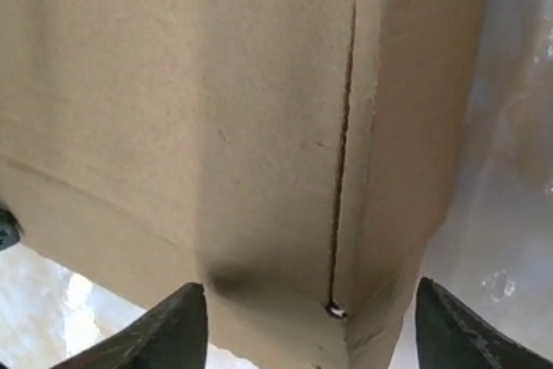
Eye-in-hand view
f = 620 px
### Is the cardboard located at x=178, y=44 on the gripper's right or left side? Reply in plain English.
Relative to my fingers, the cardboard is on my left.

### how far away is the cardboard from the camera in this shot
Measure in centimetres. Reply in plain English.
Looking through the camera, the cardboard is about 12.7 centimetres away.

